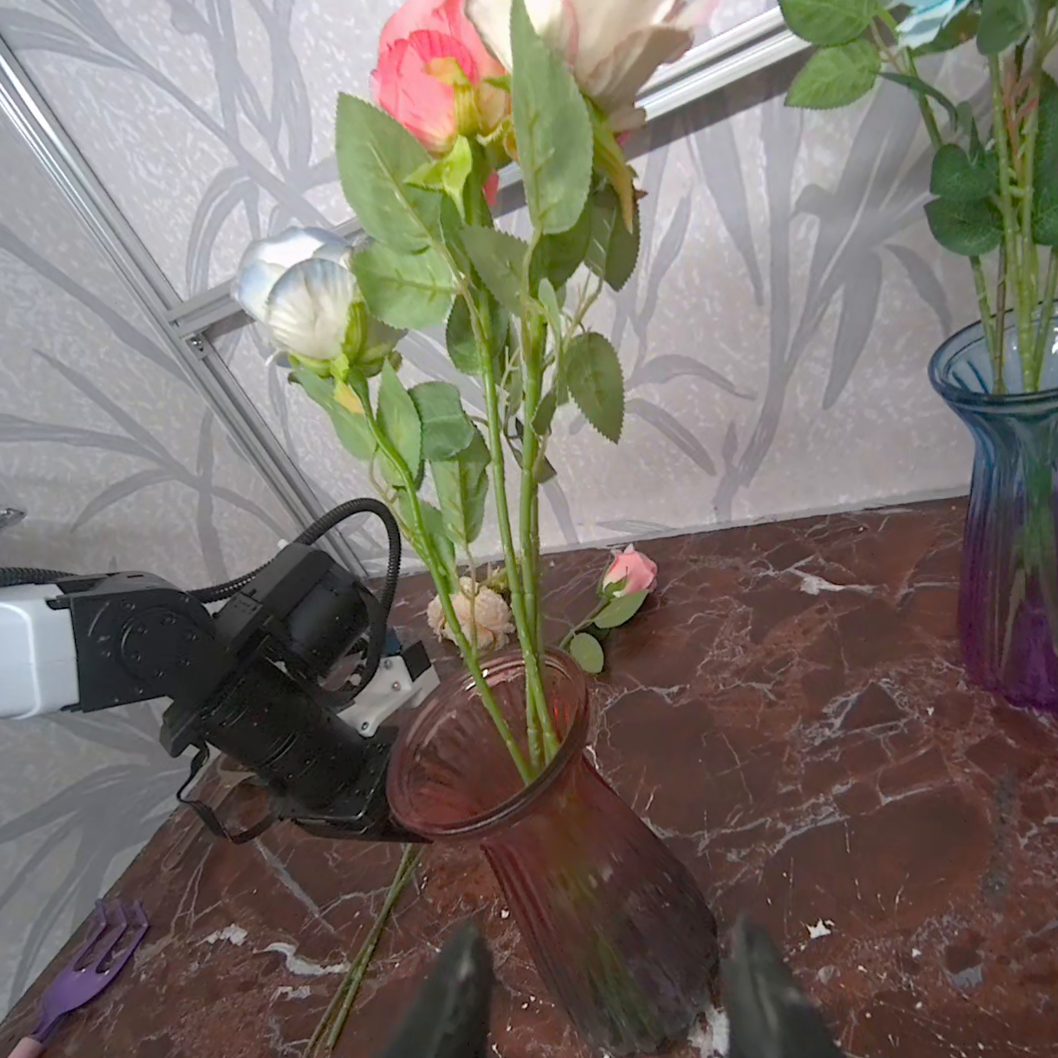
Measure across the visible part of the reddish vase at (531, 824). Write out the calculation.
Physical size ≈ 21.8 cm
Endpoints: (454, 678), (652, 1050)
Size in the image = sqrt((652 - 454)^2 + (1050 - 678)^2) = 421 px
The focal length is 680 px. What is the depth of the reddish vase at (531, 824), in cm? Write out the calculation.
Depth = focal length * physical size / size in the image = 680 * 21.8 / 421 = 35.2 cm
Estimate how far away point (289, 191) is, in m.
0.71
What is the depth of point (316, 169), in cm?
68.6
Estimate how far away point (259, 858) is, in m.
0.64
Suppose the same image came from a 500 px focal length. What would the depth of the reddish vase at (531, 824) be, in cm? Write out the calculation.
Depth = focal length * physical size / size in the image = 500 * 21.8 / 421 = 25.9 cm
